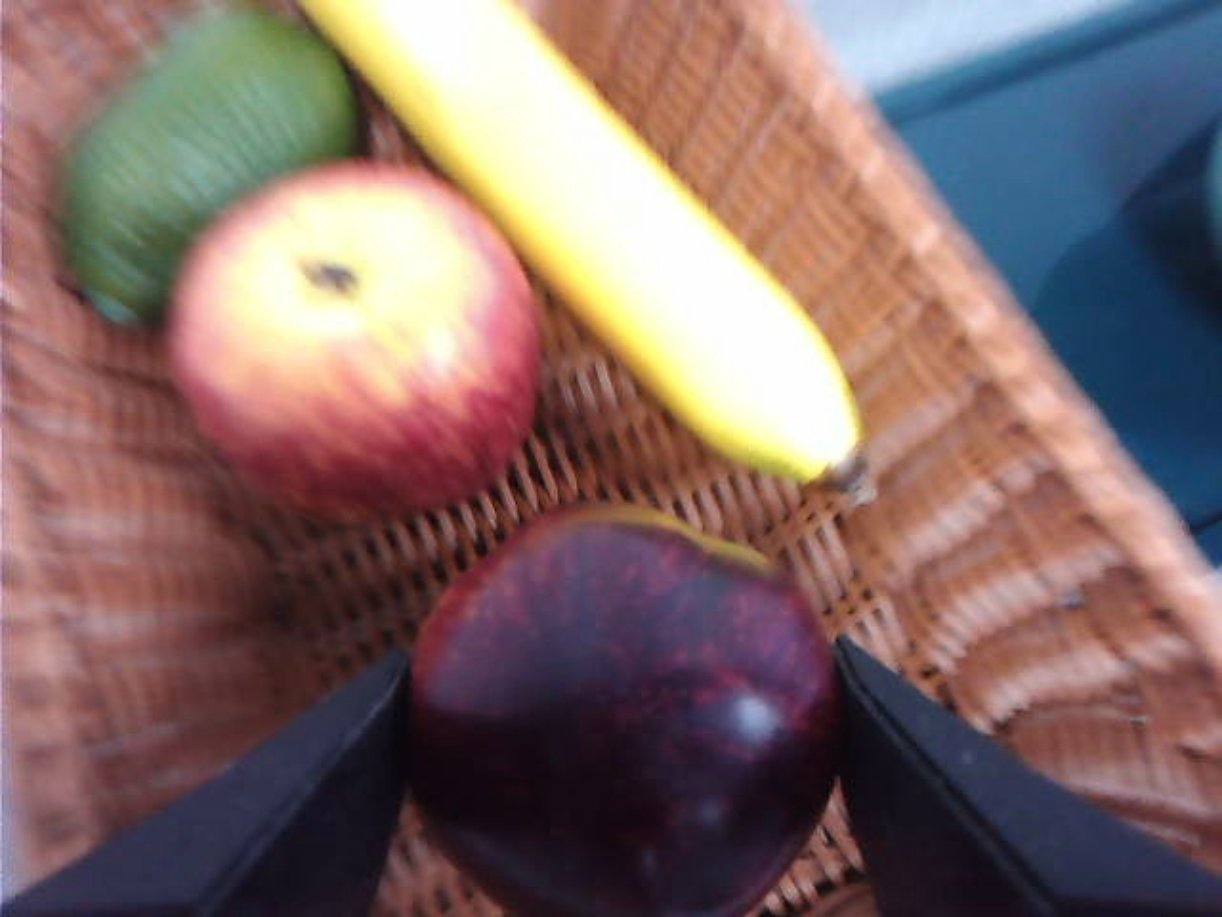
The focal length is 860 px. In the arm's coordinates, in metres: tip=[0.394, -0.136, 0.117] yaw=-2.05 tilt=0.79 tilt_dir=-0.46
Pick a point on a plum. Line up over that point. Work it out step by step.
Plum: pixel (621, 717)
Where the gripper would land: (632, 668)
Gap right in the image ≈ -0.001 m
Gap up in the image ≈ -0.011 m
Image right, in the arm's axes = (cos(yaw), sin(yaw)) = (cos(-2.05), sin(-2.05)) = (-0.461, -0.887)
Image up, in the arm's axes = (-sin(yaw), cos(yaw)) = (0.887, -0.461)
Move = gap right × image right + gap up × image up = -0.001 × (-0.461, -0.887) + (-0.011) × (0.887, -0.461) = (-0.009, 0.006) m
Target = tip + move = (0.394, -0.136) + (-0.009, 0.006) = (0.385, -0.130) m
Length of the move = √((-0.009)² + 0.006²) = 0.011 m
Already lined up (within 0.02 m)? 0.011 < 0.02, so yes
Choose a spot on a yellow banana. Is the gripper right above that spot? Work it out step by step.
Yellow banana: pixel (611, 251)
Where the gripper would land: (632, 668)
Gap right in the image ≈ -0.005 m
Gap up in the image ≈ 0.099 m
Image right, in the arm's axes = (cos(yaw), sin(yaw)) = (cos(-2.05), sin(-2.05)) = (-0.461, -0.887)
Image up, in the arm's axes = (-sin(yaw), cos(yaw)) = (0.887, -0.461)
Move = gap right × image right + gap up × image up = -0.005 × (-0.461, -0.887) + 0.099 × (0.887, -0.461) = (0.090, -0.041) m
Target = tip + move = (0.394, -0.136) + (0.090, -0.041) = (0.484, -0.177) m
Length of the move = √(0.090² + (-0.041)²) = 0.099 m
Lined up (within 0.02 m)? 0.099 ≥ 0.02, so no
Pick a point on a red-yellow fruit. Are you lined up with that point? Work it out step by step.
Red-yellow fruit: pixel (354, 335)
Where the gripper would land: (632, 668)
Gap right in the image ≈ -0.049 m
Gap up in the image ≈ 0.060 m
Image right, in the arm's axes = (cos(yaw), sin(yaw)) = (cos(-2.05), sin(-2.05)) = (-0.461, -0.887)
Image up, in the arm's axes = (-sin(yaw), cos(yaw)) = (0.887, -0.461)
Move = gap right × image right + gap up × image up = -0.049 × (-0.461, -0.887) + 0.060 × (0.887, -0.461) = (0.076, 0.016) m
Target = tip + move = (0.394, -0.136) + (0.076, 0.016) = (0.470, -0.120) m
Length of the move = √(0.076² + 0.016²) = 0.078 m
Lined up (within 0.02 m)? 0.078 ≥ 0.02, so no
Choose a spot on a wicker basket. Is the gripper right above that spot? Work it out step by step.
Wicker basket: pixel (955, 480)
Where the gripper would land: (632, 668)
Gap right in the image ≈ 0.067 m
Gap up in the image ≈ 0.047 m
Image right, in the arm's axes = (cos(yaw), sin(yaw)) = (cos(-2.05), sin(-2.05)) = (-0.461, -0.887)
Image up, in the arm's axes = (-sin(yaw), cos(yaw)) = (0.887, -0.461)
Move = gap right × image right + gap up × image up = 0.067 × (-0.461, -0.887) + 0.047 × (0.887, -0.461) = (0.011, -0.081) m
Target = tip + move = (0.394, -0.136) + (0.011, -0.081) = (0.405, -0.217) m
Length of the move = √(0.011² + (-0.081)²) = 0.082 m
Lined up (within 0.02 m)? 0.082 ≥ 0.02, so no
